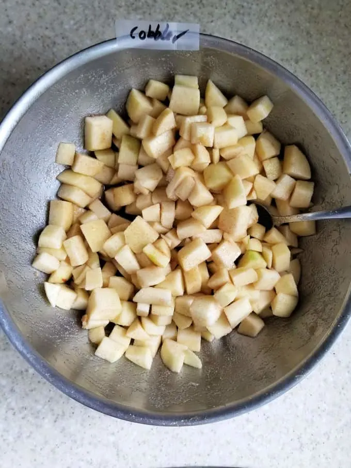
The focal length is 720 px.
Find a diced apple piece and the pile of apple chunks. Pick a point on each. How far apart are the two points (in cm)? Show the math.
Diced apple piece: at (79, 183), depth: about 58.5 cm
Pile of apple chunks: at (175, 224), depth: about 59.9 cm
Difference across the image: about 8.5 cm
Depth difference = 59.9 - 58.5 = 1.4 cm
Straight-line distance = sqrt(difference across the image^2 + depth difference^2) = sqrt(8.5^2 + 1.4^2) = 8.6 cm
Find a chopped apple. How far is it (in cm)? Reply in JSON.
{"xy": [296, 163], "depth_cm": 58.5}
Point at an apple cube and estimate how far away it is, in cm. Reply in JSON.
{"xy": [104, 304], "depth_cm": 56.2}
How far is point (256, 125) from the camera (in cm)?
58.9
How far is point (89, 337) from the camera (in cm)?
57.9
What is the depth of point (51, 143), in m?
0.571
